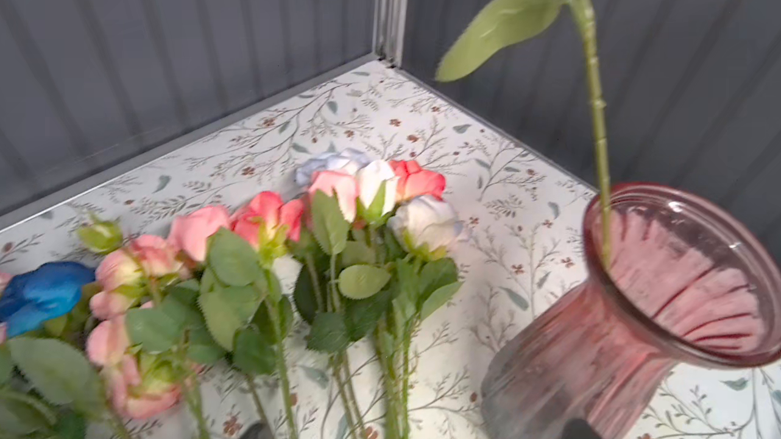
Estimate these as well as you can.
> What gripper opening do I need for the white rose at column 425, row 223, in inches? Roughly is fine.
About 2 in
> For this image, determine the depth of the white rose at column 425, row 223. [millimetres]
About 402 mm
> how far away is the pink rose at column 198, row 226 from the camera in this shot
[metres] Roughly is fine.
About 0.38 m
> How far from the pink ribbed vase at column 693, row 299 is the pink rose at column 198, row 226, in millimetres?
About 392 mm
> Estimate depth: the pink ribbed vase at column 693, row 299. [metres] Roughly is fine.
About 0.22 m
